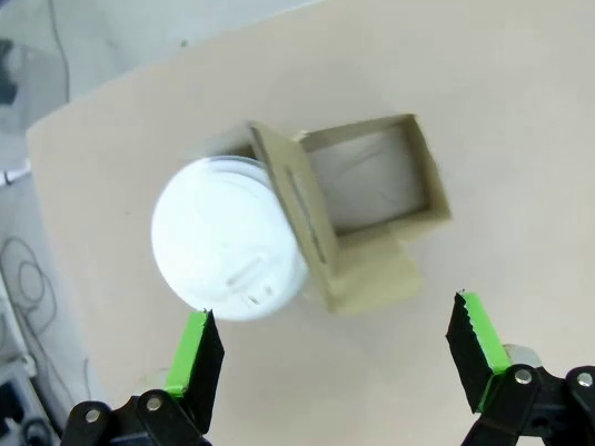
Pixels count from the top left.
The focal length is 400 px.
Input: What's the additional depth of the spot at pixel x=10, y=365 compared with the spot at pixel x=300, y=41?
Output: Looks like 41.2 inches.
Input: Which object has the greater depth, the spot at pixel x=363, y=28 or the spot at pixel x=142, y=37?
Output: The spot at pixel x=142, y=37 lies farther out.
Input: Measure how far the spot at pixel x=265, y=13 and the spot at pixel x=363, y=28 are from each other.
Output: They're about 40.0 inches apart.
